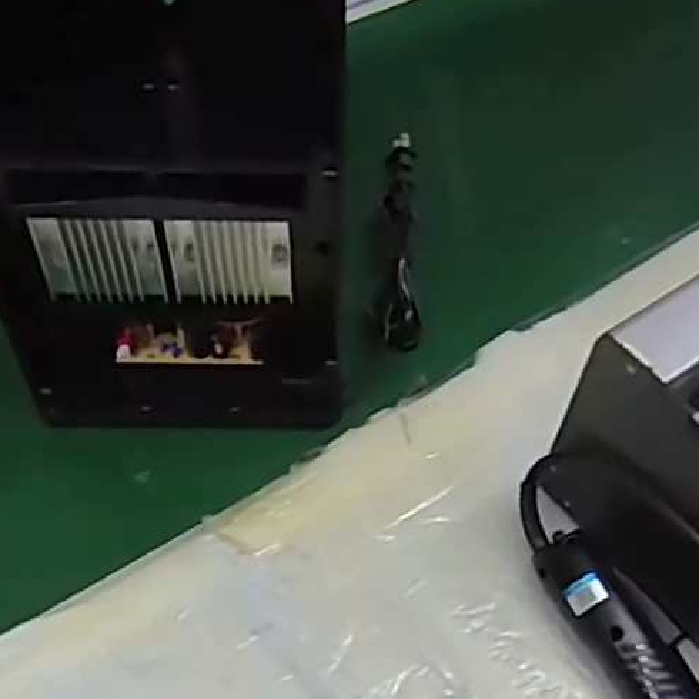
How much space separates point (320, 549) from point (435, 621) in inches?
3.04

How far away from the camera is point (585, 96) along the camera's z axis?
1.105m

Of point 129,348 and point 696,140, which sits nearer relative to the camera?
point 129,348

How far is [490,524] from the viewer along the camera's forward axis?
51.7 cm

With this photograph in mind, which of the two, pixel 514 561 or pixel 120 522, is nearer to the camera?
pixel 514 561

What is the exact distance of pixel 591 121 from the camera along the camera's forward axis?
1.113m

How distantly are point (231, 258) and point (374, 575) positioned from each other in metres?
0.196

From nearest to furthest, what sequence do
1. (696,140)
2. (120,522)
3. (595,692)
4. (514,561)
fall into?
1. (595,692)
2. (514,561)
3. (120,522)
4. (696,140)

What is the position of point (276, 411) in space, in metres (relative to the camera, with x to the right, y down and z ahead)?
(-0.047, 0.040, 0.569)

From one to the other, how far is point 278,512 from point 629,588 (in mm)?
200

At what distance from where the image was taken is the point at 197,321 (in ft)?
1.901

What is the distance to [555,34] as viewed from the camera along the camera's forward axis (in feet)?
3.630

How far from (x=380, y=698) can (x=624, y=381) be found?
0.666 ft

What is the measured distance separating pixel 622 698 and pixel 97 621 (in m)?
0.279

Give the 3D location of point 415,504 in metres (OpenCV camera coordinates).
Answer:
(0.040, 0.093, 0.526)

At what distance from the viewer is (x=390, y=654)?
46.1cm

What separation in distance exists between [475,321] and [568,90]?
1.908ft

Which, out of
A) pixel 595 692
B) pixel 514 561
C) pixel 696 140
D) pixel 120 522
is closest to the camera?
pixel 595 692

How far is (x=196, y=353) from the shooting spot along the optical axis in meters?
0.592

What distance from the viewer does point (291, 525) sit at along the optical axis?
1.672 ft

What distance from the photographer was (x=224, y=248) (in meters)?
0.516

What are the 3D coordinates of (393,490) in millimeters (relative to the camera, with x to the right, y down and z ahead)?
(26, 85, 531)

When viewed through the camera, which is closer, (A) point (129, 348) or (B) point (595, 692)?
(B) point (595, 692)
